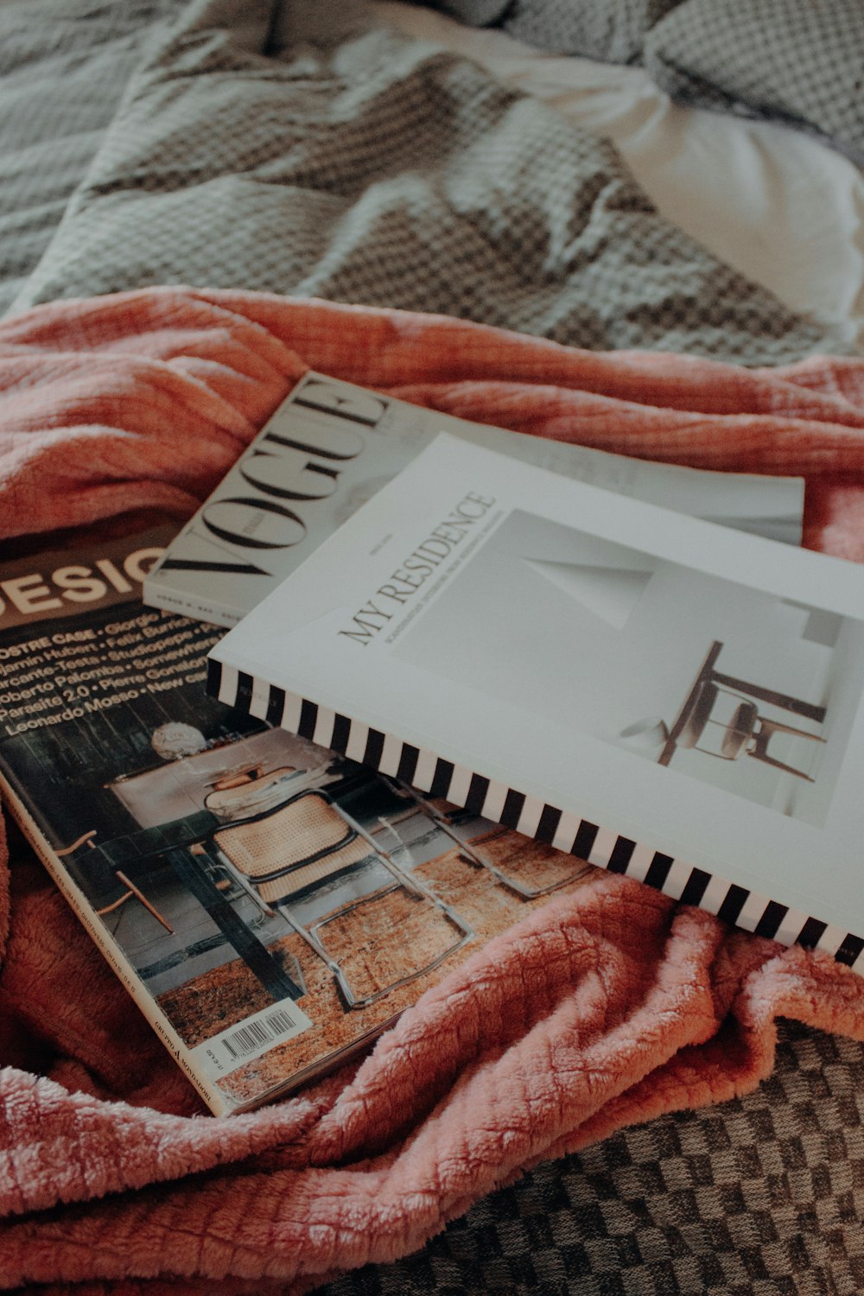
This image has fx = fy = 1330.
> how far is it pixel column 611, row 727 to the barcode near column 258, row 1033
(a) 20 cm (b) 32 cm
(a) 20 cm
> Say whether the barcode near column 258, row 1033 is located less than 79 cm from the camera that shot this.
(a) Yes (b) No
(a) Yes
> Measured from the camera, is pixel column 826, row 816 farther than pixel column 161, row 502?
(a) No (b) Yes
(a) No
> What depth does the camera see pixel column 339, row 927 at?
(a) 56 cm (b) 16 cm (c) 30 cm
(a) 56 cm
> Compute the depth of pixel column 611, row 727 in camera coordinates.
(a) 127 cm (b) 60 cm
(b) 60 cm
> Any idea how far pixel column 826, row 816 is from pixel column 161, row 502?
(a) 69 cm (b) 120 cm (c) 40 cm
(c) 40 cm
